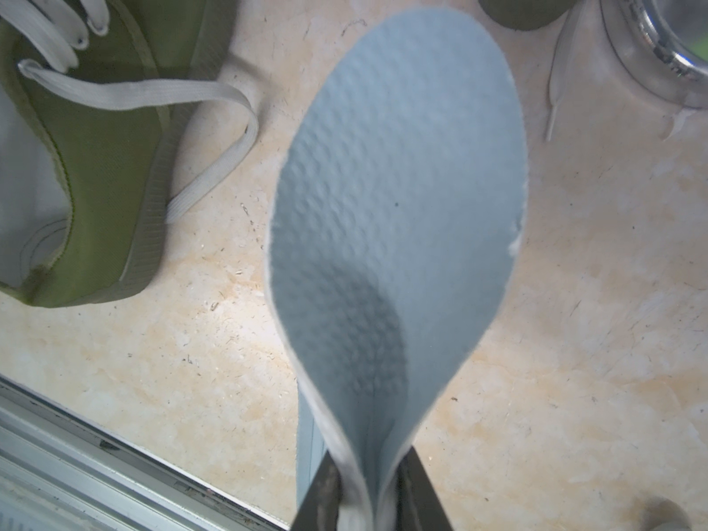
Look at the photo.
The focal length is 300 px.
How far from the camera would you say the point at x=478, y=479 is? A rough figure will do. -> 22 cm
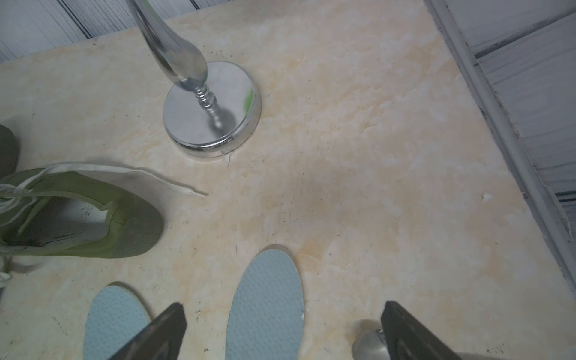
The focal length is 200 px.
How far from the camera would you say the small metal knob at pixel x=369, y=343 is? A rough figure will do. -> 19 cm
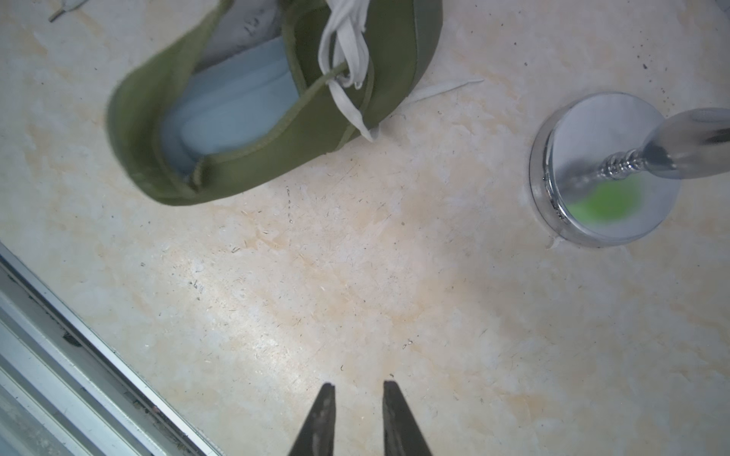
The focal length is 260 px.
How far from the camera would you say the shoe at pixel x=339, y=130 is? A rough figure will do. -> 20 cm
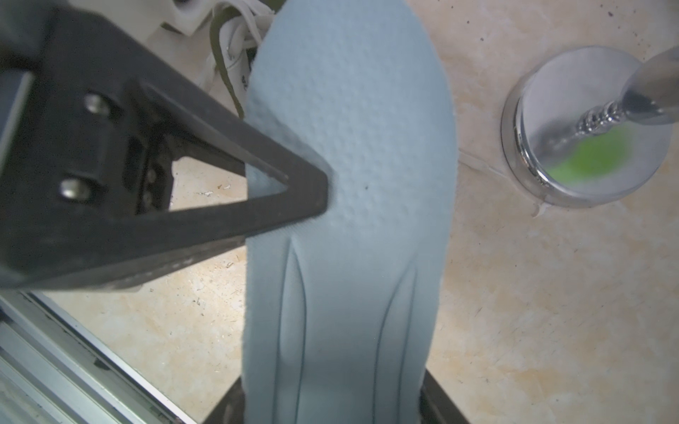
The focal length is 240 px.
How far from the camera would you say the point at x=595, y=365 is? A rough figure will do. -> 24 cm
